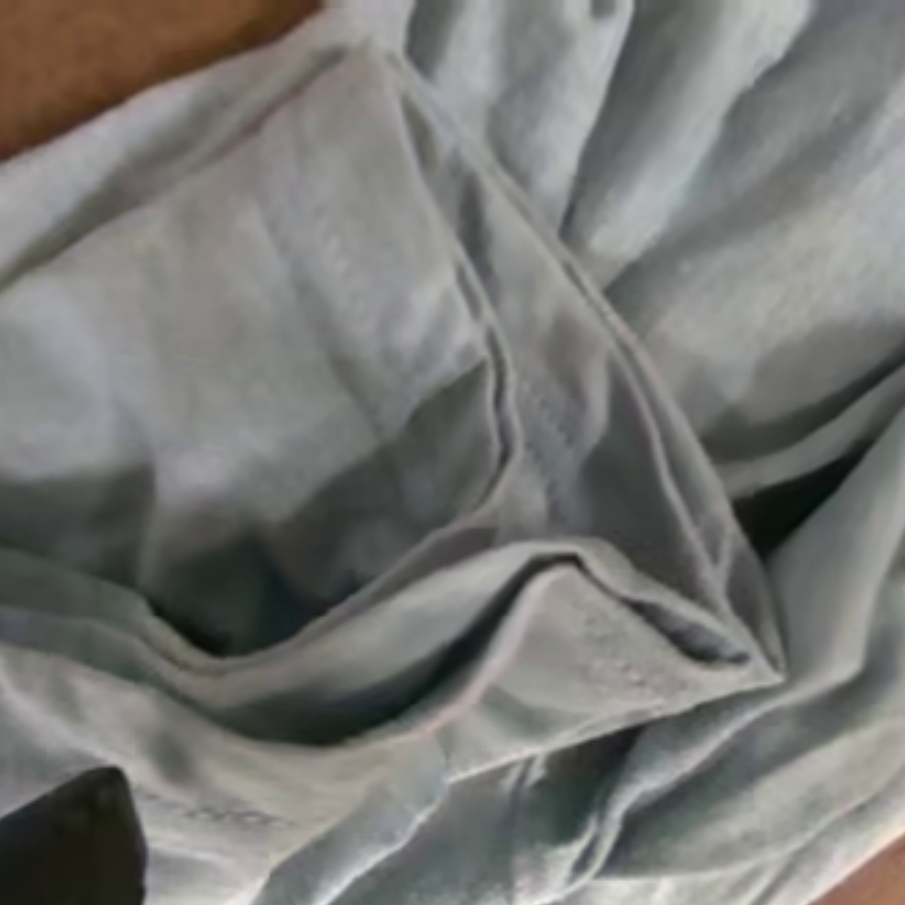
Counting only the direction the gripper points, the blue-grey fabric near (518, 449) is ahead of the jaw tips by 0.057 metres.
